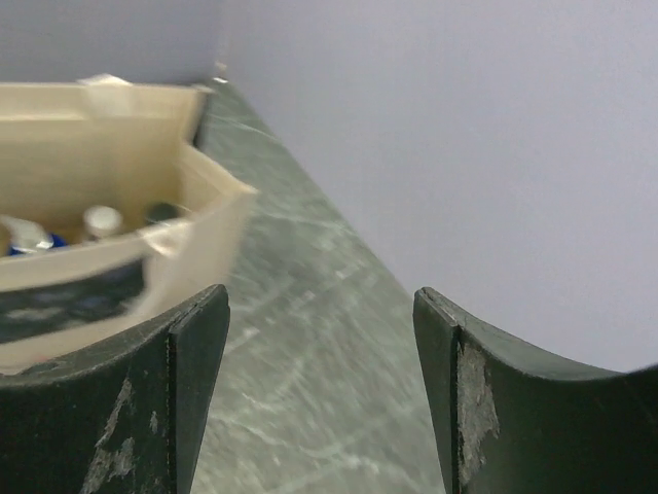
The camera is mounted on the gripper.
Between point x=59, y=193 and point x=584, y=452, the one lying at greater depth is point x=59, y=193.
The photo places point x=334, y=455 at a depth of 21.9 in.
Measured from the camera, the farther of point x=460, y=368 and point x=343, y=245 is point x=343, y=245.
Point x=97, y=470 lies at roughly 2.8 in from the camera.
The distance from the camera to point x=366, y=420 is 23.6 in.
